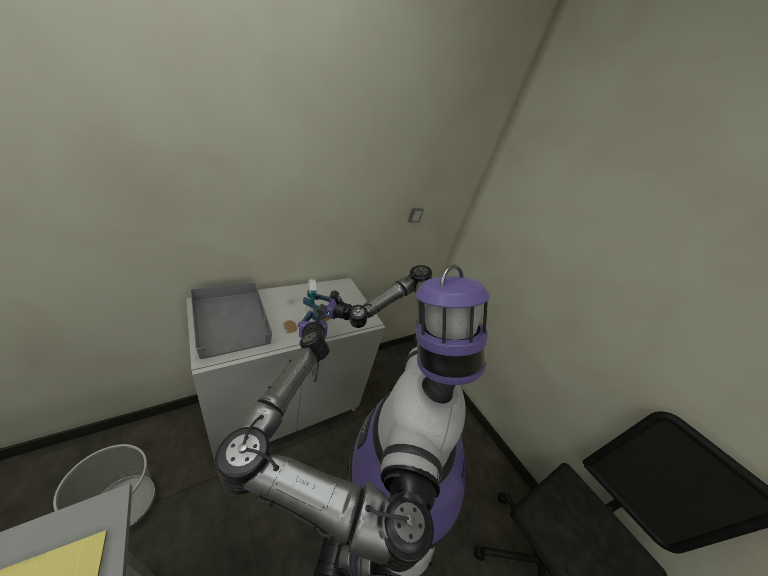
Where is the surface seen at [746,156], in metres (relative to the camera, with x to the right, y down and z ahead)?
(1.170, -0.424, 0.902)

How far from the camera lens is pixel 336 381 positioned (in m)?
1.469

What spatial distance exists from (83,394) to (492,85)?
2.403 meters

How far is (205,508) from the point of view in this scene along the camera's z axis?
1.297m

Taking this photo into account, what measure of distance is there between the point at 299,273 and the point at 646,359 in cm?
162.2

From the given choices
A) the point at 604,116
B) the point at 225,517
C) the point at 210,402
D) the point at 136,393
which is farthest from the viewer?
the point at 136,393

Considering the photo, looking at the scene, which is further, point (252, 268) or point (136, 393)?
point (136, 393)

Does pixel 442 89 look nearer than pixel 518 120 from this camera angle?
Yes

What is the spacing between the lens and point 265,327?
119.8cm

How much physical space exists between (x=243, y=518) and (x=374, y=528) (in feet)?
4.044

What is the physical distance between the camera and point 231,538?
1239mm

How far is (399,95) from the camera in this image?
1167 millimetres

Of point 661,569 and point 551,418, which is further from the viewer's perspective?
point 551,418

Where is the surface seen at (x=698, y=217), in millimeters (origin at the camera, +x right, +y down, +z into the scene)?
(1131, -254, 1006)

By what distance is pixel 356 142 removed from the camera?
1197 millimetres

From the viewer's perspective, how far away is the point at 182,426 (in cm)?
154.1

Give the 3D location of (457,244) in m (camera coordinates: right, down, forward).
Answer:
(0.518, -0.306, 1.969)

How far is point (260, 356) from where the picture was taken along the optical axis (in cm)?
108.7

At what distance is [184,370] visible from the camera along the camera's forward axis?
147.9cm

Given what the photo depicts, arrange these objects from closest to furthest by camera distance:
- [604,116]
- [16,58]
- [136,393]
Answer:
[16,58]
[604,116]
[136,393]

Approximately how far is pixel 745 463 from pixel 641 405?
29.8 centimetres

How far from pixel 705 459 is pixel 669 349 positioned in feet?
1.268

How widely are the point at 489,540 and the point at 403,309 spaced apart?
4.609 feet
